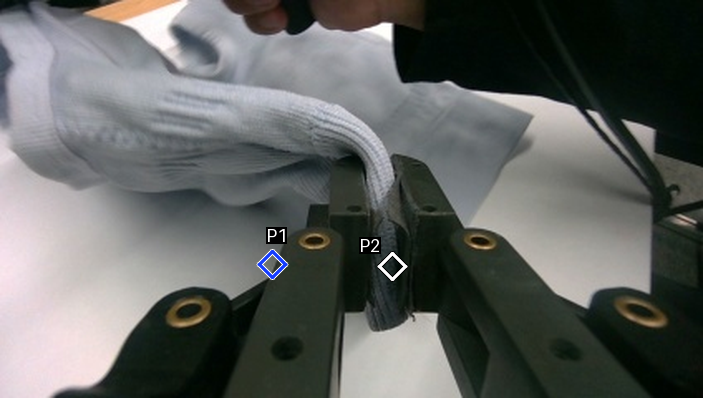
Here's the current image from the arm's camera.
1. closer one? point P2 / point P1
Point P2.
